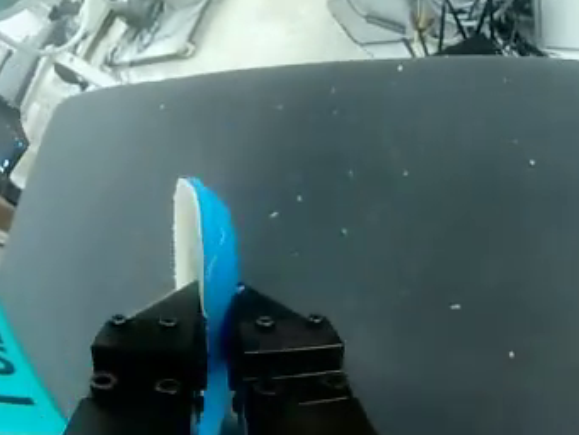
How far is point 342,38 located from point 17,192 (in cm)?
125.3

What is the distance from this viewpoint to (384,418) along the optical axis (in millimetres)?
156

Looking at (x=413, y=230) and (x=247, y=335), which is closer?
(x=247, y=335)

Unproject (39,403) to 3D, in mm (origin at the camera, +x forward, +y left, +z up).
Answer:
(283, 249, -219)

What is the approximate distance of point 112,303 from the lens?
284 millimetres

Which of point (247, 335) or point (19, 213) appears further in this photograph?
point (19, 213)

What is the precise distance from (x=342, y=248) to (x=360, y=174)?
4.3 centimetres

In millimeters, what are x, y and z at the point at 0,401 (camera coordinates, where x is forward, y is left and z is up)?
(242, 271, -208)

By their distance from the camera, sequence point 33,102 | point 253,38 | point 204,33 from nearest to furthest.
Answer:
1. point 33,102
2. point 253,38
3. point 204,33

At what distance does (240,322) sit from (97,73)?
52.18 inches

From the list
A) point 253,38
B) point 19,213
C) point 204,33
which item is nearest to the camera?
point 19,213

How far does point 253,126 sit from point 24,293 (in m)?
0.409

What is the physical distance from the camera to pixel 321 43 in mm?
1193

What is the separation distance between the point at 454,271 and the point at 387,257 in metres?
0.036

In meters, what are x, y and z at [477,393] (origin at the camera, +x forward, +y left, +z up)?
(0.138, -0.092, -0.085)

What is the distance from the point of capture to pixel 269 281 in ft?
0.699

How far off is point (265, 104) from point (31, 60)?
1.143 meters

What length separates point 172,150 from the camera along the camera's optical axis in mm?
295

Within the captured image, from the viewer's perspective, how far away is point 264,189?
23.3 centimetres

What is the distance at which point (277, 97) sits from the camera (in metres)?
0.248

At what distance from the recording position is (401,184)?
186 mm

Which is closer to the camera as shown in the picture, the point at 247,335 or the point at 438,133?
the point at 247,335

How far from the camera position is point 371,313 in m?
0.178
